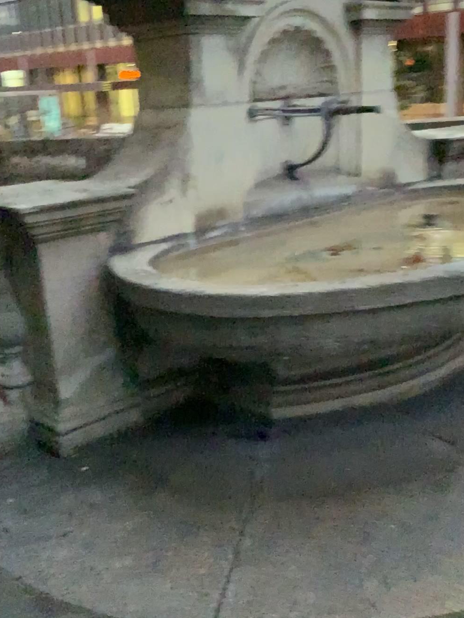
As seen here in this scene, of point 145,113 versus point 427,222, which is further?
point 427,222

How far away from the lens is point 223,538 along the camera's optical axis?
250 centimetres

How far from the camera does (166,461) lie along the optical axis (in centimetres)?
307

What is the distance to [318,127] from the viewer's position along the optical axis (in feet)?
13.5

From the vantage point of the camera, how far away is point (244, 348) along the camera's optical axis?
2.72 m

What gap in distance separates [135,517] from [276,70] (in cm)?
230

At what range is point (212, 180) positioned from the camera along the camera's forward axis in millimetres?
3536

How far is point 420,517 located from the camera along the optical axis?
254 cm

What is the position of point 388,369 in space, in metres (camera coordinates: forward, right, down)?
(3.48, 0.73, 0.28)

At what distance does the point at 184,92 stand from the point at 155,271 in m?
0.83

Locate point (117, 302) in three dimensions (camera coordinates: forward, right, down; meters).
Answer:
(3.27, -0.50, -0.03)

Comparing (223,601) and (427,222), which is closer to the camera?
(223,601)

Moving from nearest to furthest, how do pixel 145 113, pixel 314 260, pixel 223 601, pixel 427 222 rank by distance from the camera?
pixel 223 601, pixel 145 113, pixel 314 260, pixel 427 222

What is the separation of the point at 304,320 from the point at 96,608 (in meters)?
1.13

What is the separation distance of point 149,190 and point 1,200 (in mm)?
651

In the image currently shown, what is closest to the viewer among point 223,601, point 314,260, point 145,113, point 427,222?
point 223,601

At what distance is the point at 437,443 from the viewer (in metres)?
3.05

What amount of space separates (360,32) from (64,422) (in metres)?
2.62

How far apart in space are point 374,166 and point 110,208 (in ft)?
6.12

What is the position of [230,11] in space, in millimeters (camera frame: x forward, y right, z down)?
(3428, -7, -1342)

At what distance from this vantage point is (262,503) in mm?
2702

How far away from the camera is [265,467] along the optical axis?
9.68 ft
